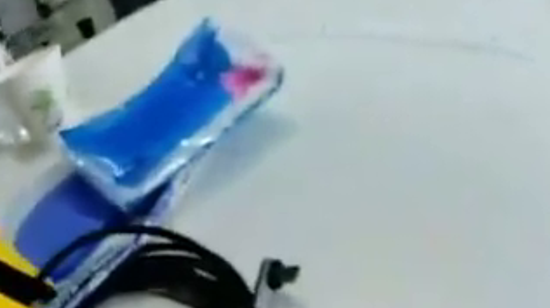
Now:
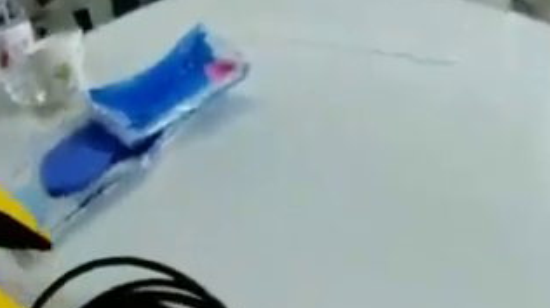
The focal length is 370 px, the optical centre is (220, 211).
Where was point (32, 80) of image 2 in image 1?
[9, 115]
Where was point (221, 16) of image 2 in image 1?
[229, 10]
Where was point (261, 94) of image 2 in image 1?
[300, 109]
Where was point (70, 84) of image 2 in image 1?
[52, 116]
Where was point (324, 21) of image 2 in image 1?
[352, 6]
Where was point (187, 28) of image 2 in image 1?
[191, 27]
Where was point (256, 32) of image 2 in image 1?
[275, 25]
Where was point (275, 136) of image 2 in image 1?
[333, 176]
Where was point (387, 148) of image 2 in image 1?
[486, 185]
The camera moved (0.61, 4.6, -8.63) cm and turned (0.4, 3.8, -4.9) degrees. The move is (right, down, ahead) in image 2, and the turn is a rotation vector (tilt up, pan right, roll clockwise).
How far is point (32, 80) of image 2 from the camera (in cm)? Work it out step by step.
Match in image 1: (9, 115)
Lens distortion: too large to triangulate
Depth by eye ≈ 41.4 cm
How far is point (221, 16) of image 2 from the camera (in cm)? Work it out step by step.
Match in image 1: (229, 10)
Lens distortion: too large to triangulate
Depth by eye ≈ 63.1 cm
